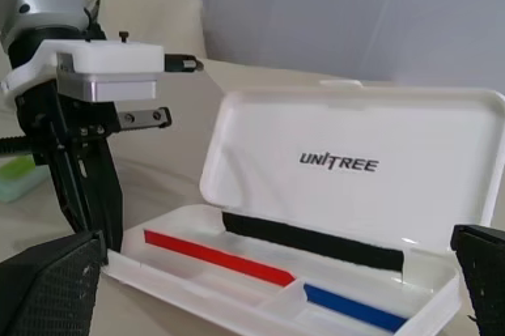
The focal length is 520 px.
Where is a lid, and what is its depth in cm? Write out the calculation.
Pixel: (382, 166)
Opposite edges: (348, 237), (363, 88)
Apparent span = √((363 - 348)² + (237 - 88)²) = 150 px
Physical span ≈ 9.7 cm
Depth = focal length · physical span / apparent span = 520 · 9.7 / 150 = 33.6 cm
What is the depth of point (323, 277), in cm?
30.3
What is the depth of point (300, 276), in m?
0.298
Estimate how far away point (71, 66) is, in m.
0.251
